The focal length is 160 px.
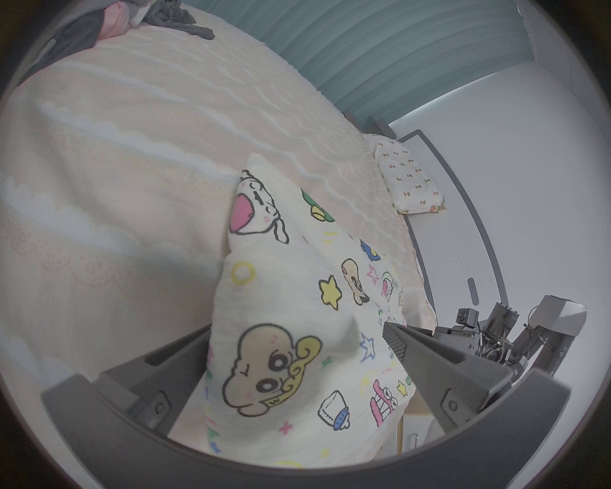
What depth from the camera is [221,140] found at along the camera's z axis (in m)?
0.130

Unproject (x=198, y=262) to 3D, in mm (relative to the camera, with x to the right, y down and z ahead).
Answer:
(-64, 11, 89)

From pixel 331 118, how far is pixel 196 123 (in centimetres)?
62.4

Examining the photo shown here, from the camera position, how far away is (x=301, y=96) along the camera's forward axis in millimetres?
398

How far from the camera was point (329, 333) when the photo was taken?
8.2 cm

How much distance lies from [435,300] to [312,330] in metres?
1.057

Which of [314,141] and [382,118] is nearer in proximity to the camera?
[314,141]

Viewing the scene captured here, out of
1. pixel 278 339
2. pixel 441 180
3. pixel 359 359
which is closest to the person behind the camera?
pixel 278 339

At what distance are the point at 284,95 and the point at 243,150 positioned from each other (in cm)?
29.2

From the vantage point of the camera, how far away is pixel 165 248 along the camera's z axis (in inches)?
3.03

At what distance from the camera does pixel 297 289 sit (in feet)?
0.254

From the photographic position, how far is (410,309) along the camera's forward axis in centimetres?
40.9

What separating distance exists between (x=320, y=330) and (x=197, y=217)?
0.333 feet

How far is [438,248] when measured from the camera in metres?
0.820

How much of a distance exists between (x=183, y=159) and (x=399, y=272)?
0.501 metres

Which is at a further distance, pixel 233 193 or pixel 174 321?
pixel 233 193

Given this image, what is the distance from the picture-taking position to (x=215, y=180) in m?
0.114

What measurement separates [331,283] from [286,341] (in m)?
0.046

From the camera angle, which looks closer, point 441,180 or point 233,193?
point 233,193

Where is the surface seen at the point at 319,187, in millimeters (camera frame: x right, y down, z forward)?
(21, -82, 231)

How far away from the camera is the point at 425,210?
84.1 centimetres

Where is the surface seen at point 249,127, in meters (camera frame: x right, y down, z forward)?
(-0.066, -0.138, 0.165)

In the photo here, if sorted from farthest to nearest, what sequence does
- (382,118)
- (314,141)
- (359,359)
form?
(382,118) > (314,141) > (359,359)
